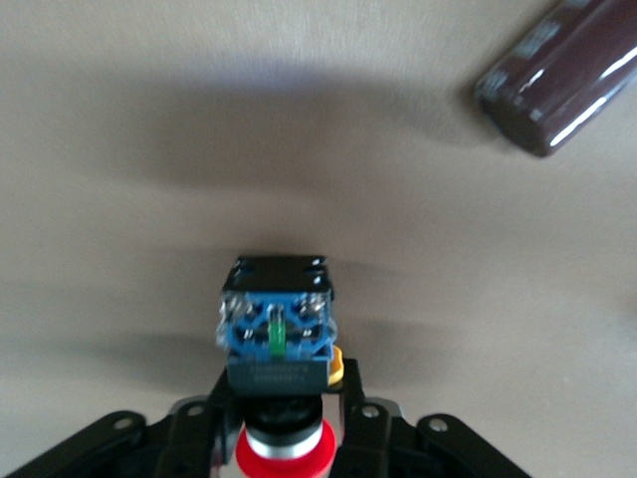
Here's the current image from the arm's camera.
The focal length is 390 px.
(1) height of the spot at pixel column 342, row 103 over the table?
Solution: Its height is 0 mm.
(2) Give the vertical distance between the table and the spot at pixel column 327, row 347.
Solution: It's 27 mm up.
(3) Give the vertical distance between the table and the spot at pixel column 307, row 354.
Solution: Its height is 29 mm.
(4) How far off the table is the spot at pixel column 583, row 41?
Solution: Its height is 21 mm.
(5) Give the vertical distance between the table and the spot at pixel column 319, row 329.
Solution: It's 27 mm up.
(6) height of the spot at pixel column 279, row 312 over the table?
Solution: It's 27 mm up.
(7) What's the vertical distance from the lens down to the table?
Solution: It's 128 mm up.
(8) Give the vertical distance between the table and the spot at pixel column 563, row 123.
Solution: It's 24 mm up.
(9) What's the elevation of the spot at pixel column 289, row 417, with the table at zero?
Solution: It's 30 mm up.
